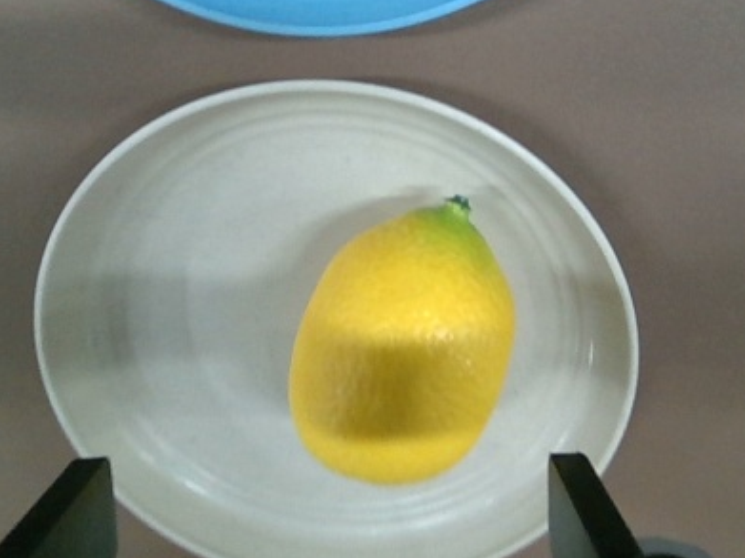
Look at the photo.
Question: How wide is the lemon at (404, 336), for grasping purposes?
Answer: Close to 0.060 m.

